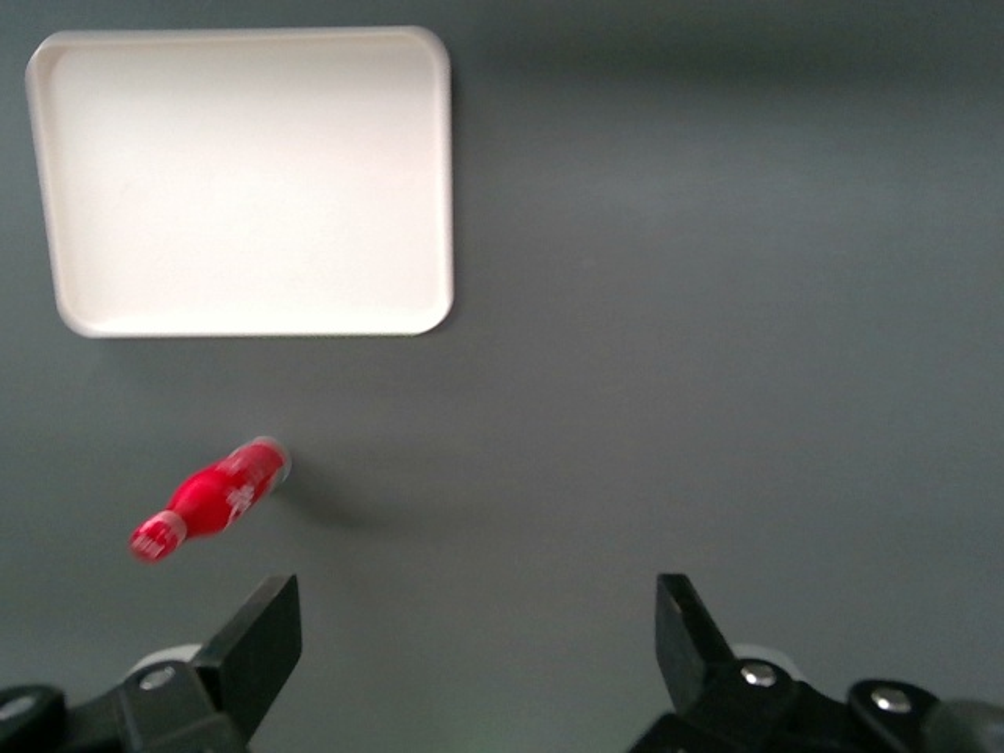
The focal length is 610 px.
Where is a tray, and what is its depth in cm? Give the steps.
Location: (245, 182)
Edge pixels: (41, 185), (450, 180)
Apparent size = √((450 - 41)² + (185 - 180)²) = 409 px
Actual size ≈ 39.0 cm
Distance from the camera = focal length · actual size / apparent size = 610 · 39.0 / 409 = 58.2 cm
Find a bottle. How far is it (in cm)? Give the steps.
Location: (212, 496)
Edge pixels: (188, 477), (228, 526)
Apparent size = √((228 - 188)² + (526 - 477)²) = 63 px
Actual size ≈ 5.3 cm
Distance from the camera = focal length · actual size / apparent size = 610 · 5.3 / 63 = 51.3 cm
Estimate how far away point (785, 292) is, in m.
0.566
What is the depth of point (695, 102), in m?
0.541
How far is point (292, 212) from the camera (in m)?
0.568
